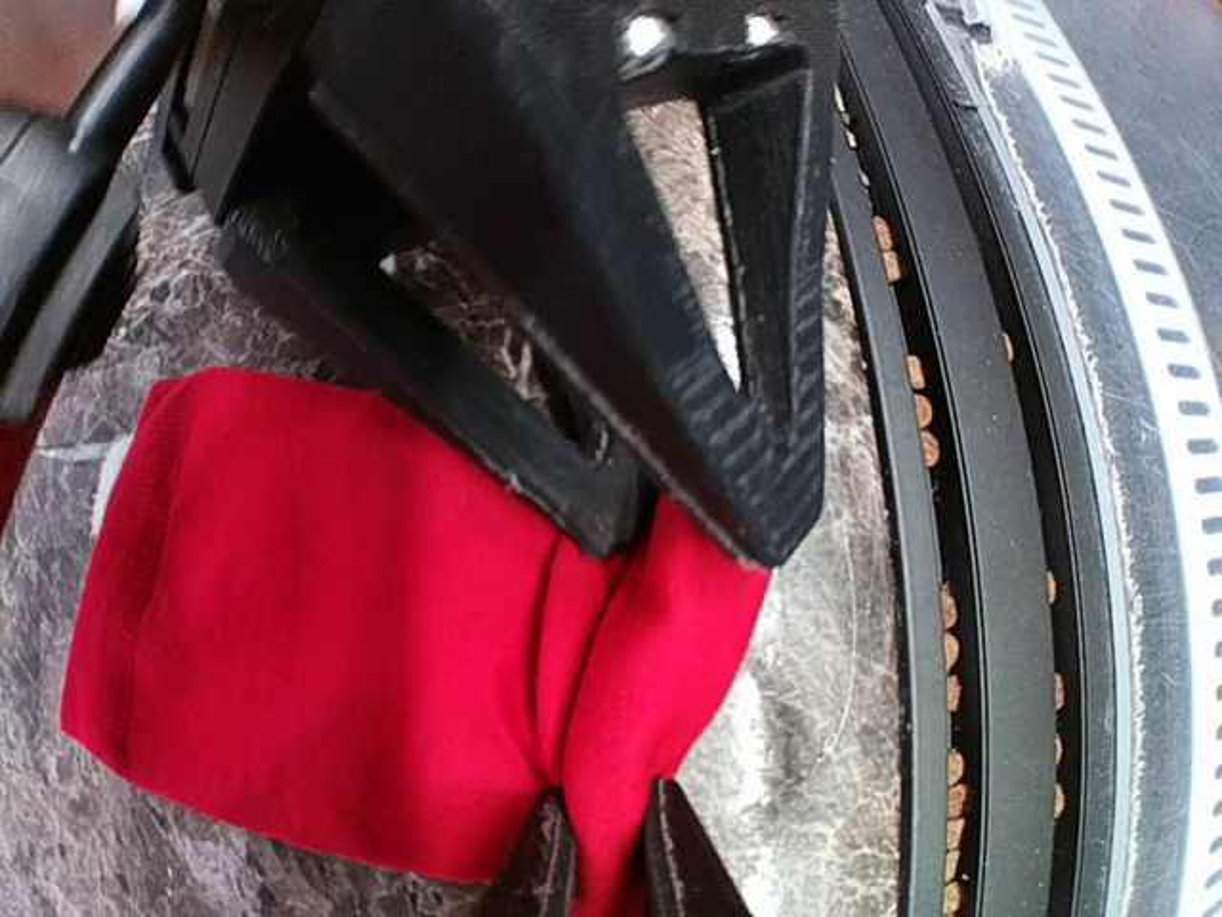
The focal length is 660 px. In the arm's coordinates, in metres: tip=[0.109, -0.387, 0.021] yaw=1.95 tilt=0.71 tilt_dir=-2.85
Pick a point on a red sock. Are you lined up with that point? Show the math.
Red sock: pixel (346, 650)
Spot straight below the gripper: (609, 802)
Offset right in the image ≈ -0.042 m
Offset up in the image ≈ 0.023 m
Image right, in the arm's axes = (cos(yaw), sin(yaw)) = (cos(1.95), sin(1.95)) = (-0.370, 0.929)
Image up, in the arm's axes = (-sin(yaw), cos(yaw)) = (-0.929, -0.370)
Move = offset right × image right + offset up × image up = -0.042 × (-0.370, 0.929) + 0.023 × (-0.929, -0.370) = (-0.006, -0.048) m
Target = tip + move = (0.109, -0.387) + (-0.006, -0.048) = (0.103, -0.435) m
Distance to move = √((-0.006)² + (-0.048)²) = 0.048 m
Lined up (within 0.02 m)? 0.048 ≥ 0.02, so no
